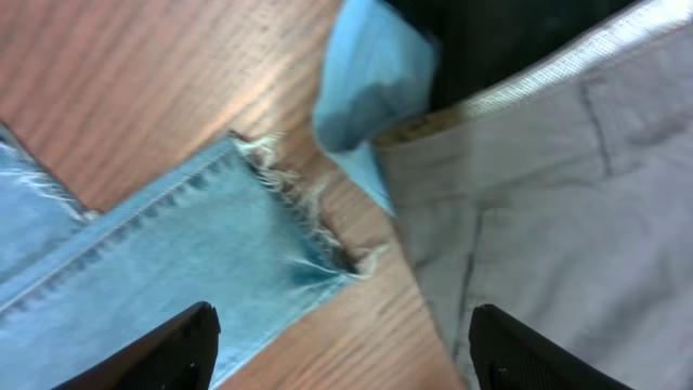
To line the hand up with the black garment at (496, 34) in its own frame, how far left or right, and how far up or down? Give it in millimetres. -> It's 74 mm right and 71 mm up.
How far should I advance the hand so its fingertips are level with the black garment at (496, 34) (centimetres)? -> Around 11.5 cm to go.
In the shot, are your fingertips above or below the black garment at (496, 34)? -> The fingertips appear below the black garment at (496, 34) in the shot.
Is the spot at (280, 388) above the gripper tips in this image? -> No.
